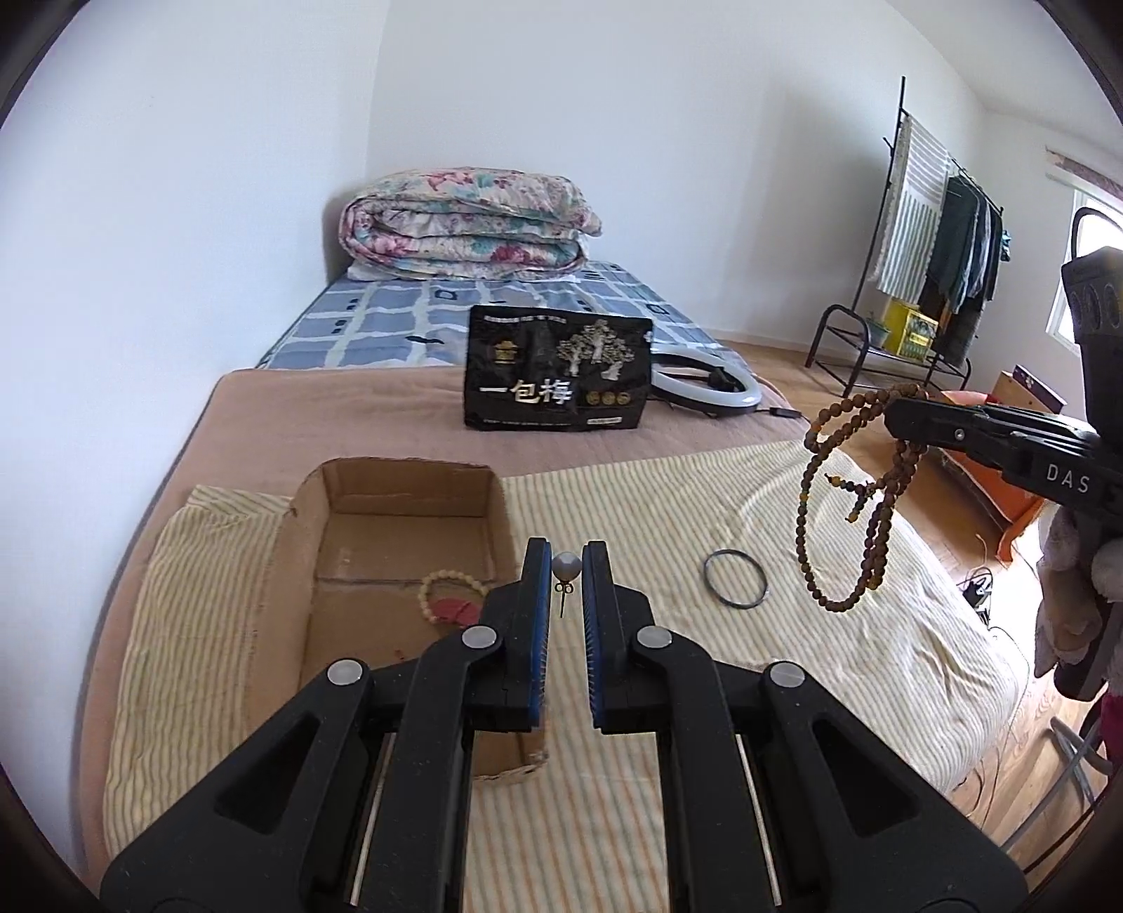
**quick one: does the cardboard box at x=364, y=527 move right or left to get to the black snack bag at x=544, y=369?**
right

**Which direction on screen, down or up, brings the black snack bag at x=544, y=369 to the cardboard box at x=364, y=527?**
down

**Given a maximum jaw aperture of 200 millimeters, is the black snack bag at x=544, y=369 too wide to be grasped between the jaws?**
no

